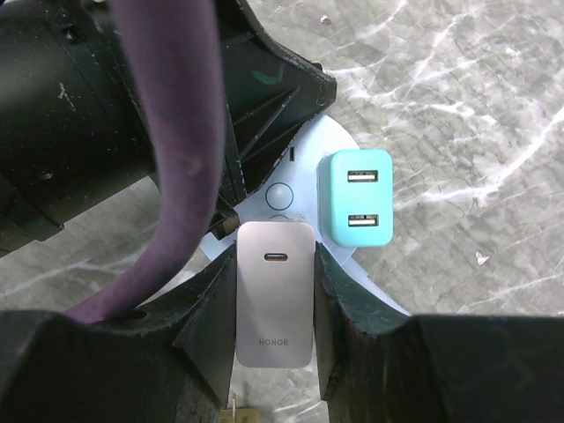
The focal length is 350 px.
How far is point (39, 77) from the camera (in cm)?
7.9
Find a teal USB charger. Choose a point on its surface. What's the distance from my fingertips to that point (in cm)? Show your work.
Where the fingertips would meet: pixel (276, 252), depth ~ 14.9 cm
Teal USB charger: pixel (355, 193), depth ~ 13.8 cm
Forward = object depth - fingertip depth = 13.8 - 14.9 = -1.1 cm
Right of the fingertips ~ 3.2 cm
Down from the fingertips ~ -2.5 cm
Total distance = sqrt(forward**2 + right**2 + down**2) = sqrt((-1.1)**2 + 3.2**2 + (-2.5)**2) = 4.2 cm
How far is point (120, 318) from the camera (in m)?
0.073
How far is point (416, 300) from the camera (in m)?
0.219
